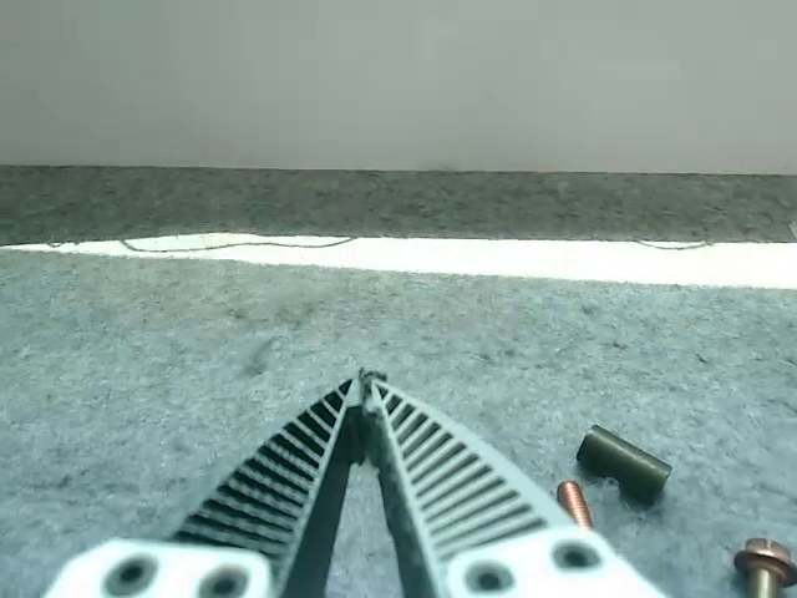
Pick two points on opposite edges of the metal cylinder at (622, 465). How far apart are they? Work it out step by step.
True span ~ 1.5 cm
Edges: (615, 478), (633, 445)
Span in the image = sqrt((633 - 615)**2 + (478 - 445)**2) = 38 px
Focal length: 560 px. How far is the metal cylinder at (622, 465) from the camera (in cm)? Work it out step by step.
Depth = focal length * true span / span in the image = 560 * 1.5 / 38 = 22.1 cm
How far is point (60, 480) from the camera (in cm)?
23.8
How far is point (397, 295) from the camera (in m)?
0.335
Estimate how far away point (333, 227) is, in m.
0.395
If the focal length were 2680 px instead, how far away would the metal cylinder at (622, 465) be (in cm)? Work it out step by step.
Depth = focal length * true span / span in the image = 2680 * 1.5 / 38 = 105.8 cm
